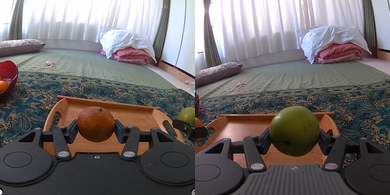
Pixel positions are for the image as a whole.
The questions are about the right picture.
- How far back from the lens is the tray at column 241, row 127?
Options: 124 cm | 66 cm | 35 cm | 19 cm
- 35 cm
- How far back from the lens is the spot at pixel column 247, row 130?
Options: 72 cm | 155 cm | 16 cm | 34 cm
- 34 cm
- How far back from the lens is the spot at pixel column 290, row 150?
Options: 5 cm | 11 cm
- 11 cm
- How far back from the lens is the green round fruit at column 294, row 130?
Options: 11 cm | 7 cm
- 11 cm
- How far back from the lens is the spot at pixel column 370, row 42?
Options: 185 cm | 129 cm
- 129 cm
